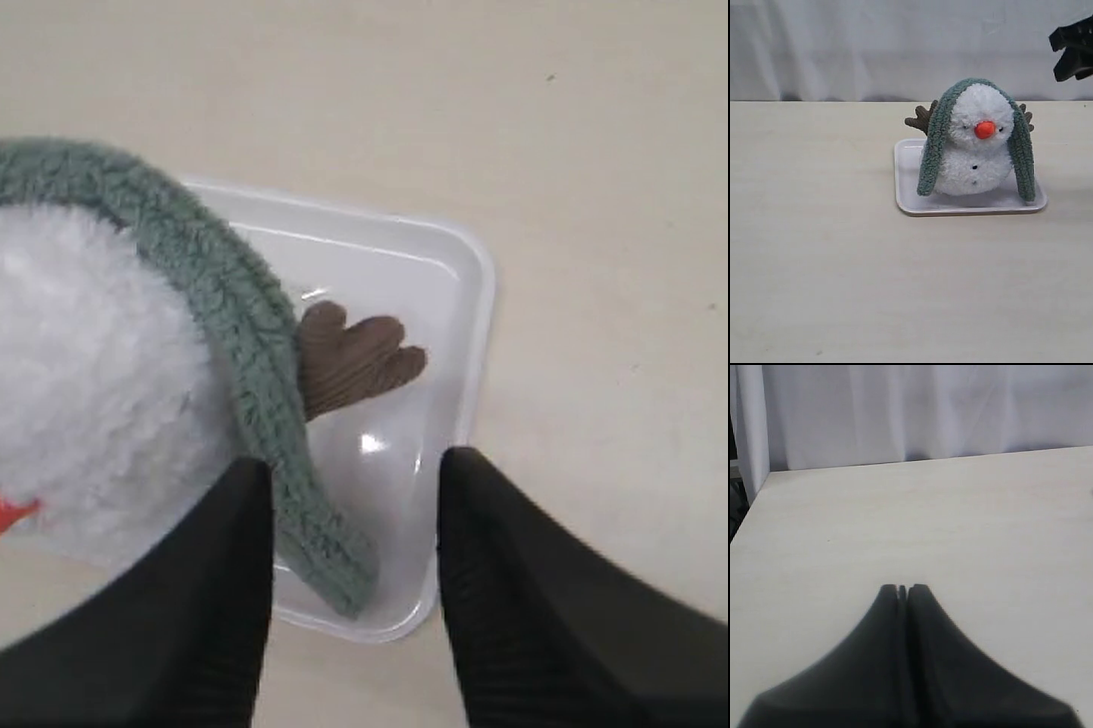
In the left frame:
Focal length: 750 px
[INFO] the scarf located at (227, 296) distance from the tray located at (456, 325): 176 millimetres
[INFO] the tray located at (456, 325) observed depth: 360 millimetres
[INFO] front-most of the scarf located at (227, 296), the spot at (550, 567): the spot at (550, 567)
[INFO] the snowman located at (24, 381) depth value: 181 millimetres
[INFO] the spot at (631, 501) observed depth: 339 millimetres
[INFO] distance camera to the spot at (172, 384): 201 millimetres
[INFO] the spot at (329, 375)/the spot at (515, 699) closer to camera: the spot at (515, 699)
